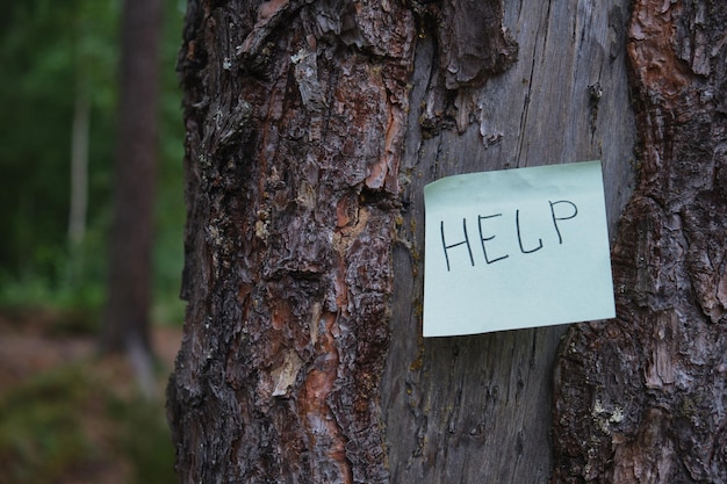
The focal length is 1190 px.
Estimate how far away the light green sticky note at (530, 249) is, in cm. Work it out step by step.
Edges: (424, 250), (610, 250)
Physical size ≈ 7.9 cm
Size in pixels = 610 - 424 = 186 px
Depth = focal length × physical size / size in pixels = 1190 × 7.9 / 186 = 50.5 cm
